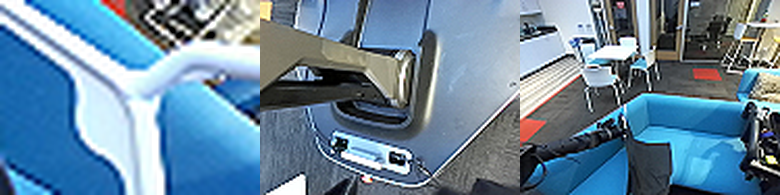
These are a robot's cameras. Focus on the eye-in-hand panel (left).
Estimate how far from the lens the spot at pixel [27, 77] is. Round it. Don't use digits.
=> Seventy-four centimetres
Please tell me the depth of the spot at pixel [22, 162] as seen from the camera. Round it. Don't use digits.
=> Eighty-three centimetres
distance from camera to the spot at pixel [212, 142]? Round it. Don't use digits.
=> Eighty-six centimetres
